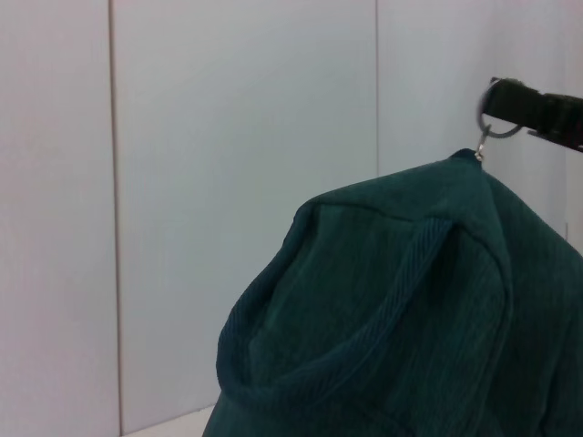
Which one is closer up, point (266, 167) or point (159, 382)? point (159, 382)
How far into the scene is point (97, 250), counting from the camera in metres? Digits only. 0.452
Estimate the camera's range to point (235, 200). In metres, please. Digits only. 0.547
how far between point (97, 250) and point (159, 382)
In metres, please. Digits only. 0.133
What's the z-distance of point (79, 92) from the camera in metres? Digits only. 0.437
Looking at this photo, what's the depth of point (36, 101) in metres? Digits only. 0.415
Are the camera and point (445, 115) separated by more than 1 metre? no
